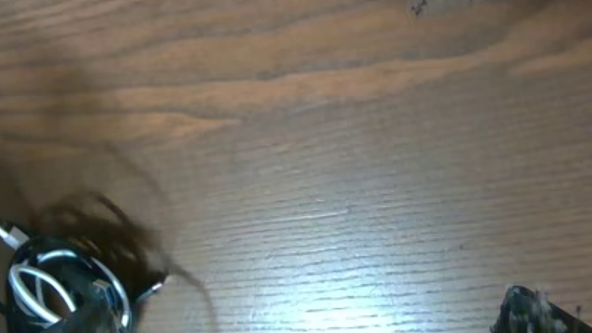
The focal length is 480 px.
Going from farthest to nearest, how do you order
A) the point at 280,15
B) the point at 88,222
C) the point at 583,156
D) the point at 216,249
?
the point at 88,222 → the point at 216,249 → the point at 280,15 → the point at 583,156

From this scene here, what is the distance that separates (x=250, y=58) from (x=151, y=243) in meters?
0.125

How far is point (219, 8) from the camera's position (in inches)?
10.29

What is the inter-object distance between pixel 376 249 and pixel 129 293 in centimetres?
15.5

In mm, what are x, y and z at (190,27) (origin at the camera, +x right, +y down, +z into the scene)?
(-59, -77, 267)

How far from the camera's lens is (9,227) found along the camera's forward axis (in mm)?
313

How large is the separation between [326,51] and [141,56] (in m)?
0.109

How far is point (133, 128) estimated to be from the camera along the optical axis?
0.283 m

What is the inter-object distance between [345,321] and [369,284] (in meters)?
0.025

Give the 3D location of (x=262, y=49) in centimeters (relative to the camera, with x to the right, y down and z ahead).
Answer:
(-1.8, -6.2, 25.8)

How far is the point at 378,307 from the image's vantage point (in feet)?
0.840

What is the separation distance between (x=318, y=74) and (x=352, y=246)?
0.092m

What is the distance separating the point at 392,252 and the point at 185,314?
130 mm

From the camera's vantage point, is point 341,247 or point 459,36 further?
point 341,247

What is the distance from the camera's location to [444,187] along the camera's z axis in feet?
0.790

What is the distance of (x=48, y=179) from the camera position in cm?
30.3

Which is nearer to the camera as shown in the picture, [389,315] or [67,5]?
[389,315]

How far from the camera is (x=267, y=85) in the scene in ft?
0.850

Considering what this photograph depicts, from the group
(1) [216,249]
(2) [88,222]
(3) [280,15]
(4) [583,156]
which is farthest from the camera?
(2) [88,222]

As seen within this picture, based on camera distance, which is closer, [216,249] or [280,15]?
[280,15]

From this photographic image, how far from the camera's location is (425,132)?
0.240m

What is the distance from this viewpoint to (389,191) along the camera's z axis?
0.814ft

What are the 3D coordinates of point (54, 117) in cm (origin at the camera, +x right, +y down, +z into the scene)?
(-15.0, -3.0, 29.7)
